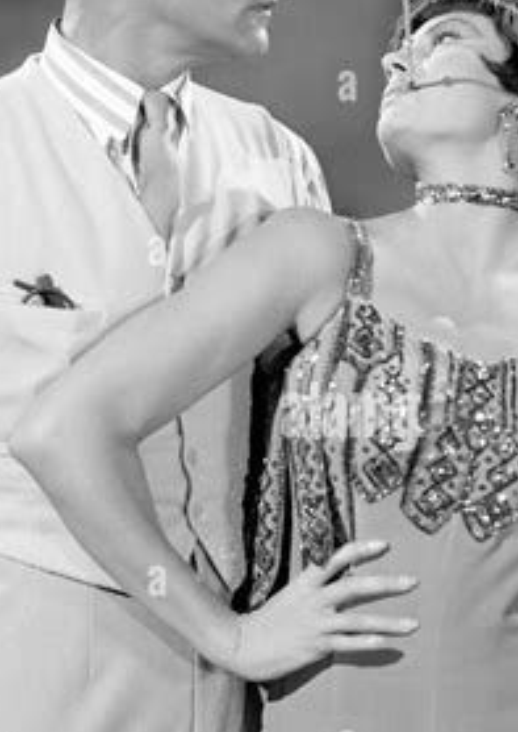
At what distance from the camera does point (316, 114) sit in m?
3.13

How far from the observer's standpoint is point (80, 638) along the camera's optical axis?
266 cm

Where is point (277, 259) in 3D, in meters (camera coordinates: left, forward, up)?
(-0.02, 2.43, 0.12)

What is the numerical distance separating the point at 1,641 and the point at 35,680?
65mm

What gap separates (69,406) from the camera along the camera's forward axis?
2.46 meters

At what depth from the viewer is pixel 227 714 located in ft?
8.84

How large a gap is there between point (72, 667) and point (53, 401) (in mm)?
373

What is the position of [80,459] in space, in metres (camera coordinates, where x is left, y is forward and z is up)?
(0.20, 2.47, -0.10)

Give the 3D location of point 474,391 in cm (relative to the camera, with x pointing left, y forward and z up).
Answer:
(-23, 239, -3)

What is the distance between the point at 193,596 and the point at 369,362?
1.15 feet

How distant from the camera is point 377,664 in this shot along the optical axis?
244cm

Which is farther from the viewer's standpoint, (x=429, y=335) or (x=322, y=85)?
(x=322, y=85)

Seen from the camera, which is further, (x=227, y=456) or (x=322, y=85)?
(x=322, y=85)

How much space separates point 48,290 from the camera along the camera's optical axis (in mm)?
2651

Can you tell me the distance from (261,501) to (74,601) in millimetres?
267

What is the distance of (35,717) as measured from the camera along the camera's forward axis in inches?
105

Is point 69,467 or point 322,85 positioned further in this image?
point 322,85

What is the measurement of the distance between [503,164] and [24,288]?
0.59m

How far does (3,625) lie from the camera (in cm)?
268

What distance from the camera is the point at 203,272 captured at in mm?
2468

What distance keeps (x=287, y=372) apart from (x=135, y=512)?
23cm
